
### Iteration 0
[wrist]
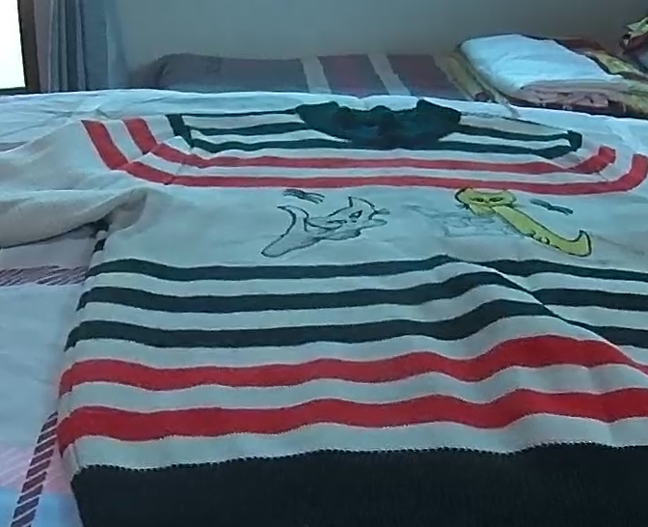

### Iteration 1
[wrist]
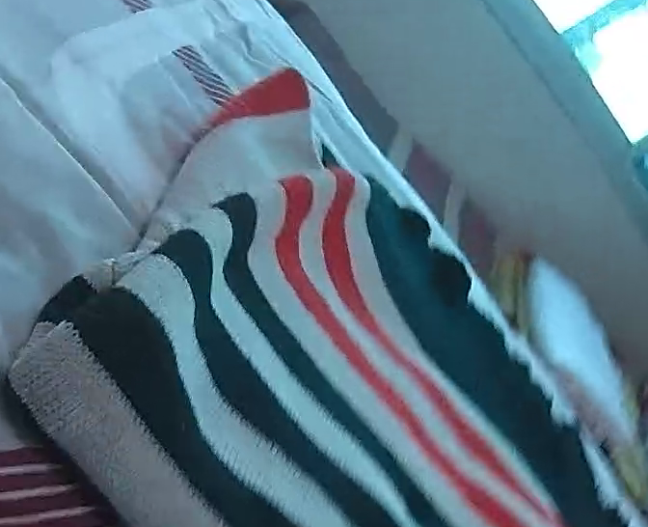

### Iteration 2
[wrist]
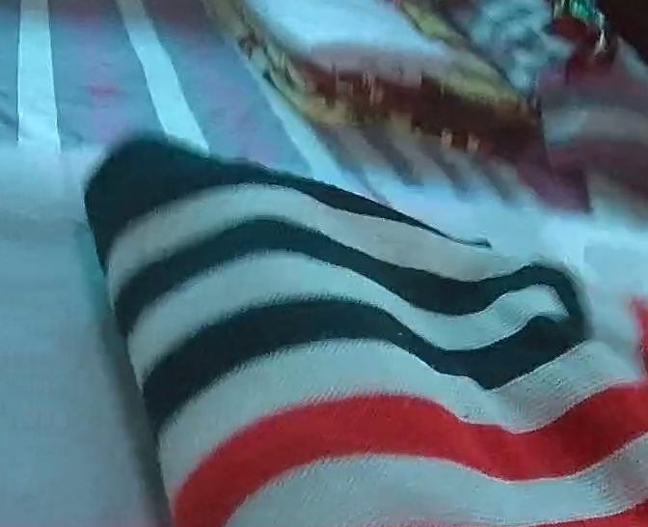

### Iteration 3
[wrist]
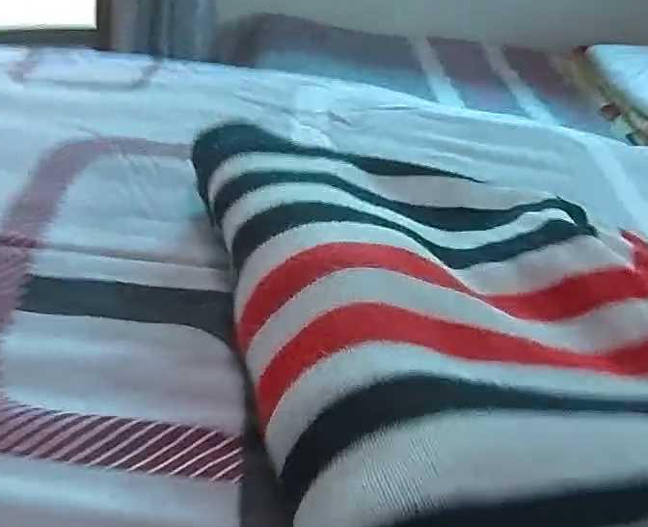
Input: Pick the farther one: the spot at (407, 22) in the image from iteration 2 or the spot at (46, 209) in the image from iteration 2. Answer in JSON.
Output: {"estimate": "spot at (407, 22) in the image from iteration 2"}
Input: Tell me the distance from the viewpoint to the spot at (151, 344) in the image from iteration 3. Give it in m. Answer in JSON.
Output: {"estimate_m": 0.255}
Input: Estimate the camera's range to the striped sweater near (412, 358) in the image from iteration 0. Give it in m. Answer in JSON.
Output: {"estimate_m": 0.365}
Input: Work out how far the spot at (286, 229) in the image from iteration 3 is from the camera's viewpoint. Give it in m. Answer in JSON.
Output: {"estimate_m": 0.263}
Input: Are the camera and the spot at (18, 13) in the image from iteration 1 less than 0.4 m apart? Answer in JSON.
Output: {"estimate": true}
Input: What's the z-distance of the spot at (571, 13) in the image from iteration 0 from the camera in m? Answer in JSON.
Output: {"estimate_m": 2.144}
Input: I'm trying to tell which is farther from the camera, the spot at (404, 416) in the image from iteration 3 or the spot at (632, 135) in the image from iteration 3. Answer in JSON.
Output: {"estimate": "spot at (632, 135) in the image from iteration 3"}
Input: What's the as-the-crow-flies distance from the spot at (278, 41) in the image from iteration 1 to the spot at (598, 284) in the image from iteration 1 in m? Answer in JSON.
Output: {"estimate_m": 1.799}
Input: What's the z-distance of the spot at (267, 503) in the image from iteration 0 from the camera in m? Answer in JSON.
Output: {"estimate_m": 0.274}
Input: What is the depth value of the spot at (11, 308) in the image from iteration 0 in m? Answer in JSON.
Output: {"estimate_m": 0.393}
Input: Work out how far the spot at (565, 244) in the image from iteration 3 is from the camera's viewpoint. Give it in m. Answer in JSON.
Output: {"estimate_m": 0.302}
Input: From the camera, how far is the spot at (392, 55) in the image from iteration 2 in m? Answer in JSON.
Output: {"estimate_m": 1.204}
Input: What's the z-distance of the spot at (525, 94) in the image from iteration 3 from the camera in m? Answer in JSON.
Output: {"estimate_m": 1.613}
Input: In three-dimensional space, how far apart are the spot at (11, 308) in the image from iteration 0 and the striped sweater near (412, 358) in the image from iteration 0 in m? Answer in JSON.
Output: {"estimate_m": 0.231}
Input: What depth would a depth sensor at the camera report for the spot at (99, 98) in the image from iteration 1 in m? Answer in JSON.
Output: {"estimate_m": 0.210}
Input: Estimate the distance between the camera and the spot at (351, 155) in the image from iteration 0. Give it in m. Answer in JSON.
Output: {"estimate_m": 0.607}
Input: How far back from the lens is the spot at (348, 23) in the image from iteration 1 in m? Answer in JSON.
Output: {"estimate_m": 1.735}
